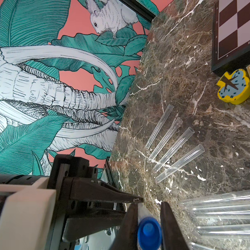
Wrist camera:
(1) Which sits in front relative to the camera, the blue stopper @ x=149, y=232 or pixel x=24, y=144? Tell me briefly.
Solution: Closer: the blue stopper @ x=149, y=232
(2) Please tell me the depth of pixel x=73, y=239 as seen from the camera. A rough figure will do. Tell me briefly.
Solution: 14cm from the camera.
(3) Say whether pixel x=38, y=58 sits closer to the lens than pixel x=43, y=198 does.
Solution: no
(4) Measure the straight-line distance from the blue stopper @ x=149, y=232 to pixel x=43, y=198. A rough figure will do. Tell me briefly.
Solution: Best guess: 7cm.
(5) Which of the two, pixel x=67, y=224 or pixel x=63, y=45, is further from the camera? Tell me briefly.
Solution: Pixel x=63, y=45 is the more distant one.
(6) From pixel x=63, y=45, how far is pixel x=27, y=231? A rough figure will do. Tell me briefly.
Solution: Estimated: 71cm.
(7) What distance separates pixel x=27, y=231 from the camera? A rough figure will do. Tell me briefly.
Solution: Its depth is about 8cm.
